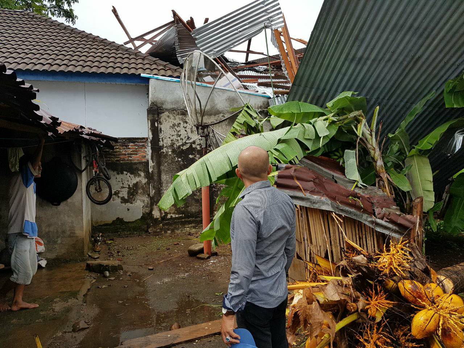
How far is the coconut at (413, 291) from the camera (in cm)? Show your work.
Endpoints: (398, 283), (428, 304)
Actual span ≈ 28.5 cm
Span in the image = √((428 - 398)² + (304 - 283)²) = 37 px
Focal length ≈ 330 px
Distance = focal length × actual span / span in the image = 330 × 28.5 / 37 = 254.2 cm
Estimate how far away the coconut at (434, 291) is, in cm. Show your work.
Endpoints: (428, 283), (437, 298)
Actual span ≈ 14.7 cm
Span in the image = √((437 - 428)² + (298 - 283)²) = 17 px
Distance = focal length × actual span / span in the image = 330 × 14.7 / 17 = 285.4 cm
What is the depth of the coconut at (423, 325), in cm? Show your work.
Endpoints: (425, 309), (425, 337)
Actual span ≈ 21.0 cm
Span in the image = 337 - 309 = 28 px
Distance = focal length × actual span / span in the image = 330 × 21.0 / 28 = 247.5 cm
